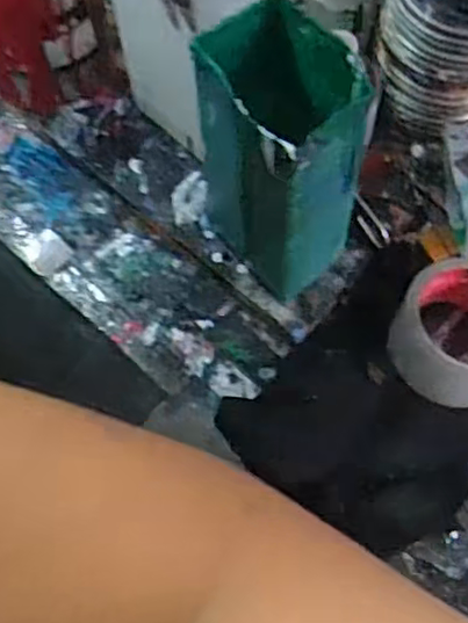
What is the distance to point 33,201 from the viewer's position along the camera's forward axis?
59.8 cm

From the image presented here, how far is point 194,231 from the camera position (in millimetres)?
565

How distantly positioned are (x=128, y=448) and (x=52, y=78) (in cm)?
42.8

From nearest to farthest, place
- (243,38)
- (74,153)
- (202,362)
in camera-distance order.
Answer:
1. (243,38)
2. (202,362)
3. (74,153)

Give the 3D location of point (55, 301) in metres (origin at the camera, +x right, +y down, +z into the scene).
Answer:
(-0.134, -0.008, 0.559)

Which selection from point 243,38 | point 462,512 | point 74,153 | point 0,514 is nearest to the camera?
point 0,514

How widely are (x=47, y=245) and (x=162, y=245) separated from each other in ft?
0.297

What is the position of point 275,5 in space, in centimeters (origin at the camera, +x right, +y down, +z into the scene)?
(2.4, -17.1, 41.1)

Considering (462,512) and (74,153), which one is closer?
(462,512)

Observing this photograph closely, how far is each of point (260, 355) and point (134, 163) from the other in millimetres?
191

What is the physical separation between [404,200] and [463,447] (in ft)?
0.643

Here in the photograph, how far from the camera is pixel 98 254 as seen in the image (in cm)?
57.7

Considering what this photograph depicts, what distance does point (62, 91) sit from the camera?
599mm

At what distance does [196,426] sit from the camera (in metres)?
0.515

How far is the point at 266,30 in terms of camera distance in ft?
1.367

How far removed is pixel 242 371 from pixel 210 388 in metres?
0.026

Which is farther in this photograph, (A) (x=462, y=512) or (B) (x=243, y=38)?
(A) (x=462, y=512)

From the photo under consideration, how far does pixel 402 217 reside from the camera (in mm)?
560

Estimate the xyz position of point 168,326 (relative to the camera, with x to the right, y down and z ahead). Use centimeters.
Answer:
(-4.8, 1.1, 54.6)

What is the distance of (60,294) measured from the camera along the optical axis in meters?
0.563

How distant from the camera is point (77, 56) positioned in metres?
0.581

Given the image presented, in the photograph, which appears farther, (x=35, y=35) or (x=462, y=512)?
(x=35, y=35)

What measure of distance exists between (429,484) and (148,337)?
225mm
